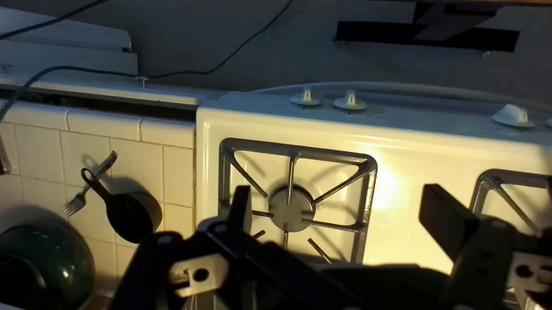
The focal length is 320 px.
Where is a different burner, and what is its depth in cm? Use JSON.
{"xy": [290, 214], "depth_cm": 54.9}
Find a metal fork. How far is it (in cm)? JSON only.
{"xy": [75, 205], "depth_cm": 62.7}
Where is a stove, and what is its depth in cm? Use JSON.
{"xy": [336, 165], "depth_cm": 52.1}
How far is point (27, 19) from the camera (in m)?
0.816
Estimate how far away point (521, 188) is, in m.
0.475
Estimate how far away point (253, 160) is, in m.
0.540
